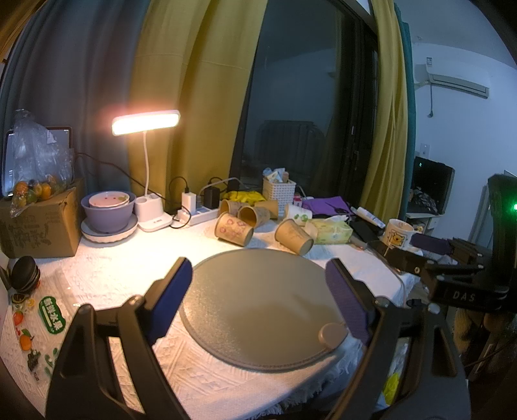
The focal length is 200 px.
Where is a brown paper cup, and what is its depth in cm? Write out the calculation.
Position in the image: (290, 234)
Endpoints: (278, 225), (310, 248)
Apparent size = sqrt((310 - 278)^2 + (248 - 225)^2) = 39 px
Actual size ≈ 9.9 cm
Distance from the camera = focal length * actual size / apparent size = 200 * 9.9 / 39 = 50.8 cm
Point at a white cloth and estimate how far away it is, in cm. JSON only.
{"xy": [103, 276], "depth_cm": 28.2}
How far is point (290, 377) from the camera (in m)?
0.183
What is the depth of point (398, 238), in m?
0.495
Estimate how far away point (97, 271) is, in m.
0.287
